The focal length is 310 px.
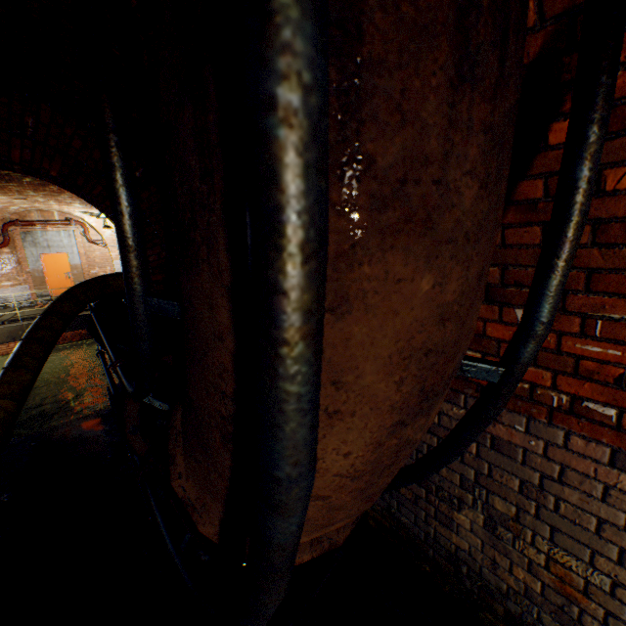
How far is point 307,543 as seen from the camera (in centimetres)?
137

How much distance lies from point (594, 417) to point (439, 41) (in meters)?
1.55

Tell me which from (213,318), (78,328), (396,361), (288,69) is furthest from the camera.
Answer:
(78,328)

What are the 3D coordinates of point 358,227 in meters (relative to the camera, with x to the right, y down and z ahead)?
(0.09, -0.17, 0.61)

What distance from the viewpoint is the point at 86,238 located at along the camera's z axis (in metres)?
16.0

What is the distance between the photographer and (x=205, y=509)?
129 centimetres

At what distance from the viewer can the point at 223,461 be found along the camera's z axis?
100 cm

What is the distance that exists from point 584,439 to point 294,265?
171 cm

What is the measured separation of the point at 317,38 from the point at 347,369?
58cm

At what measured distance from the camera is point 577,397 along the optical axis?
4.47 feet

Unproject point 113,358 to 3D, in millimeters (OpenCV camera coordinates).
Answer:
(-1802, 412, 2834)

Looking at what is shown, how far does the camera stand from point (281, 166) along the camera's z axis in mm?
309

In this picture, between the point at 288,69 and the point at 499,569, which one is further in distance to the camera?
the point at 499,569

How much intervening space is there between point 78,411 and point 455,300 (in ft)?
61.3

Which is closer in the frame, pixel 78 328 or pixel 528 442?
pixel 528 442

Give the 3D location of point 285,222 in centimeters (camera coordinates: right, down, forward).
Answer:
(-3, -9, 32)

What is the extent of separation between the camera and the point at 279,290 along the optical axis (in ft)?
1.15

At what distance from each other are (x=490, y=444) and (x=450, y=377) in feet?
3.63

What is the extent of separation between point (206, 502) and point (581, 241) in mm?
1799

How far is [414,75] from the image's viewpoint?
545mm

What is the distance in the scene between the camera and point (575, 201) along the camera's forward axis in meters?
0.95

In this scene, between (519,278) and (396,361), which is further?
(519,278)

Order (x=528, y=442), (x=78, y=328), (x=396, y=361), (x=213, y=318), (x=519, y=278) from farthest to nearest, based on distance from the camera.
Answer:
(x=78, y=328), (x=528, y=442), (x=519, y=278), (x=213, y=318), (x=396, y=361)
